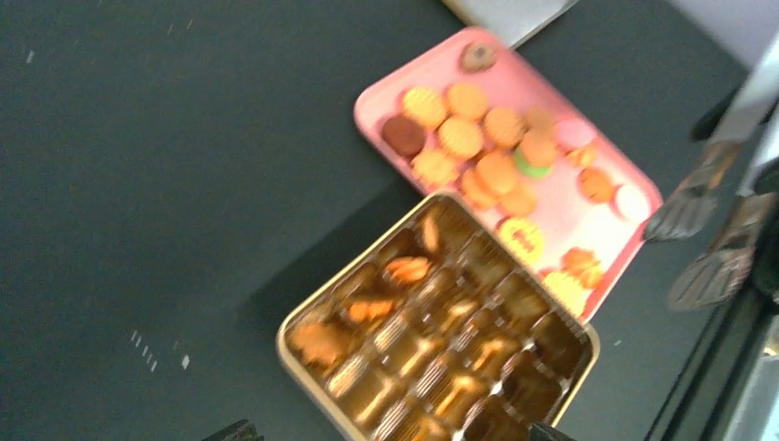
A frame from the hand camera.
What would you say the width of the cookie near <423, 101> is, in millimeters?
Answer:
48 mm
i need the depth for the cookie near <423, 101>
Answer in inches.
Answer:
16.1 in
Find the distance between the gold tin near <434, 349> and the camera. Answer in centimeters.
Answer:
30.9 cm
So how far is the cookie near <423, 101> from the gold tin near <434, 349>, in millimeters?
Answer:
244 mm
